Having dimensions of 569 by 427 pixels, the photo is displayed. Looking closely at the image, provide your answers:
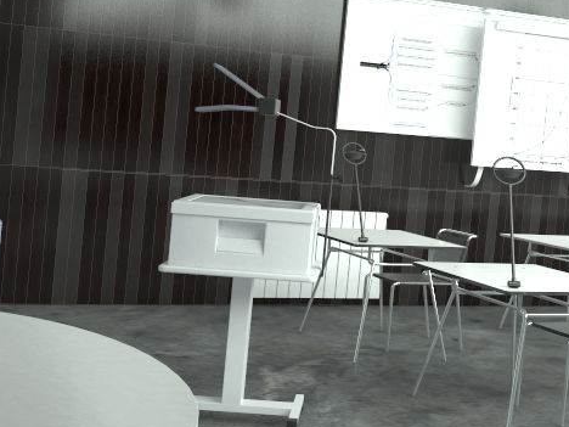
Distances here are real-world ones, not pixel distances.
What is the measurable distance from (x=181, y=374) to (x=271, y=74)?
269 cm

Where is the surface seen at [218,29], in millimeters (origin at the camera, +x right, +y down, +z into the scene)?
(-442, -1238, 7309)

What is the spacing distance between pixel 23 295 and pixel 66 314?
1.33 ft

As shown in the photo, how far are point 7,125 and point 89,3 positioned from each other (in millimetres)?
929

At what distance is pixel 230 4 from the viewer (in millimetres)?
7321

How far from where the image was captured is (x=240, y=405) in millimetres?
4561

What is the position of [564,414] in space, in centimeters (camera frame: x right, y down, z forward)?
(132, 95, 503)

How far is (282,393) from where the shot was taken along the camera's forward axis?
5.15 metres

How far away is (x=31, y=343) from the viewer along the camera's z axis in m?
2.38

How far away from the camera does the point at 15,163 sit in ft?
22.9

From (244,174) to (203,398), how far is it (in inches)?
119

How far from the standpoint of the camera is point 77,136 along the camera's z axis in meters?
7.08

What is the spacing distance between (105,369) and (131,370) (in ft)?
0.17

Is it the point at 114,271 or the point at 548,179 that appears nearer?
the point at 114,271

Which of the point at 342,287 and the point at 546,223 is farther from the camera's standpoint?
the point at 546,223

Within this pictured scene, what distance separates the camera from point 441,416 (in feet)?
16.0

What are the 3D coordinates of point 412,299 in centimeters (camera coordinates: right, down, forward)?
(95, 64, 800)

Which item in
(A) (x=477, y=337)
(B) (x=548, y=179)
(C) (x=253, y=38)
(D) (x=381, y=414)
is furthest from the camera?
(B) (x=548, y=179)

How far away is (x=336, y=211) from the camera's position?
763 centimetres

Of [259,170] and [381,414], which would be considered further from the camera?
[259,170]

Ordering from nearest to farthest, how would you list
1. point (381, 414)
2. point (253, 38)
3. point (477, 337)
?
point (381, 414), point (477, 337), point (253, 38)

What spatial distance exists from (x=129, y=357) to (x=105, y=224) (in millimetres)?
4976

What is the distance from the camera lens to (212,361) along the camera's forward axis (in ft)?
18.9
